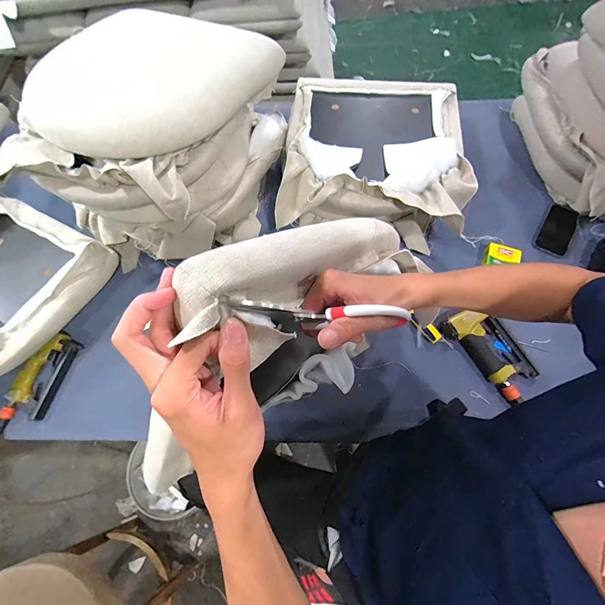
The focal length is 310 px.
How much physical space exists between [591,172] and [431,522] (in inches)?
35.18

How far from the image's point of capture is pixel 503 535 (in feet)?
0.73

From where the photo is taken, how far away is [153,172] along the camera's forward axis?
574 millimetres

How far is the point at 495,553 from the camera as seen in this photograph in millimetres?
218

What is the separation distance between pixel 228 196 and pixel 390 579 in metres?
0.75

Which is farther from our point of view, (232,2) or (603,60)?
(232,2)

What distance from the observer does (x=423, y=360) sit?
2.367ft

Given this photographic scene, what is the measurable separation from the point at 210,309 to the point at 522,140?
114.4 centimetres

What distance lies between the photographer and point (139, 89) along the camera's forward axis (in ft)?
2.22

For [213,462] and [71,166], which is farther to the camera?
[71,166]

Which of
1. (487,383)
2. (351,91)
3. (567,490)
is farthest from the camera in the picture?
(351,91)

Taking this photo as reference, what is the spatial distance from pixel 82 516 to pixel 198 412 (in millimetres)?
1668

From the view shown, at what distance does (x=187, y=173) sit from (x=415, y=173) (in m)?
0.51

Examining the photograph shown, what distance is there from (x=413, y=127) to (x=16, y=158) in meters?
0.88

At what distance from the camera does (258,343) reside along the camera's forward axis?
0.25m

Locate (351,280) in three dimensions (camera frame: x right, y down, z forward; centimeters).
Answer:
(4.8, -2.2, 30.8)

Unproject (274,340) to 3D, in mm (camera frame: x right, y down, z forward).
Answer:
(-23, 31, 256)

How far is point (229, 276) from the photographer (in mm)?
228

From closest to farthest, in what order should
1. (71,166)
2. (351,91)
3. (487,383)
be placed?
(71,166) → (487,383) → (351,91)

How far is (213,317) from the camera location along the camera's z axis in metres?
0.22

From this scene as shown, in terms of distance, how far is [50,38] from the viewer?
46.85 inches

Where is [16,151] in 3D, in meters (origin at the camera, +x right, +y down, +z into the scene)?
(-0.532, -0.281, 0.582)

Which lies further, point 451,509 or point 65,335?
point 65,335
